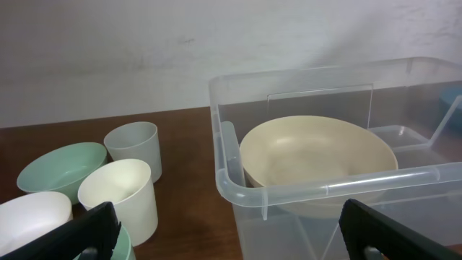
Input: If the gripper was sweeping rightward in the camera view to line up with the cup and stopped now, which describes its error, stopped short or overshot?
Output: overshot
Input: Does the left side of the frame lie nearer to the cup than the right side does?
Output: yes
